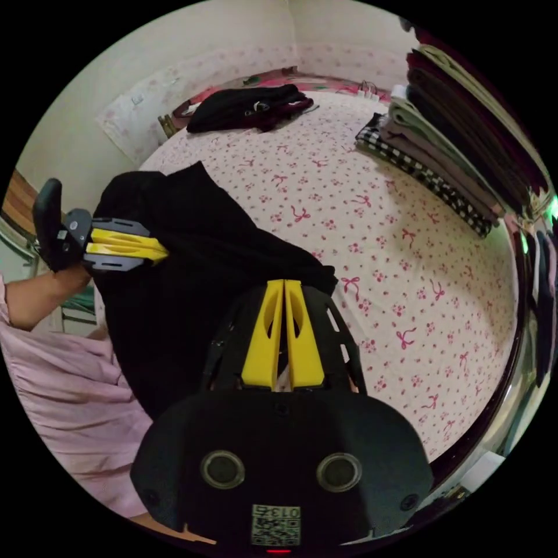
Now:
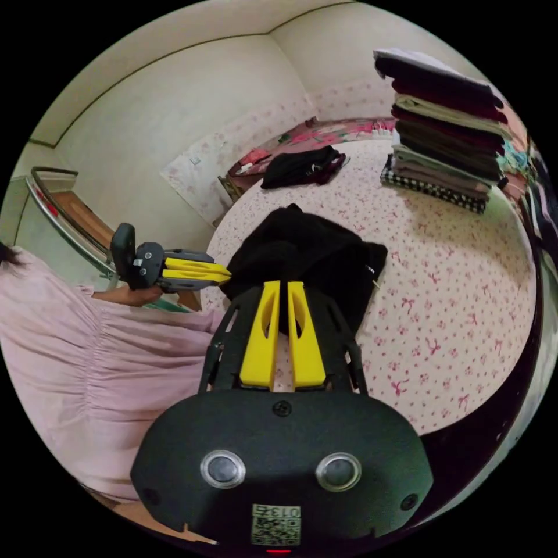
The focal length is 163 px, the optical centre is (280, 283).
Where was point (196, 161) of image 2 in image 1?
[138, 101]
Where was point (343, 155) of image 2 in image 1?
[310, 100]
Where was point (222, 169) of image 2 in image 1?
[166, 108]
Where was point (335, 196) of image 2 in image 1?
[277, 150]
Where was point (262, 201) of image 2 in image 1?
[180, 151]
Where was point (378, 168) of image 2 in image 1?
[354, 126]
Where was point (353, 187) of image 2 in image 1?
[309, 141]
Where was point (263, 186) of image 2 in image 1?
[188, 129]
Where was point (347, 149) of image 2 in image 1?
[318, 97]
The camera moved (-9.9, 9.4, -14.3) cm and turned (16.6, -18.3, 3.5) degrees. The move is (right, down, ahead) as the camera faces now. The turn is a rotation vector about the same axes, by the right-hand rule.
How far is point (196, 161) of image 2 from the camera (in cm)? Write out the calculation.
Same point in image 1: (138, 101)
Lens distortion: too large to triangulate
Estimated depth ≈ 128.8 cm
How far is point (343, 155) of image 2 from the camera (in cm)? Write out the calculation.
Same point in image 1: (310, 100)
Lens distortion: too large to triangulate
Estimated depth ≈ 54.5 cm
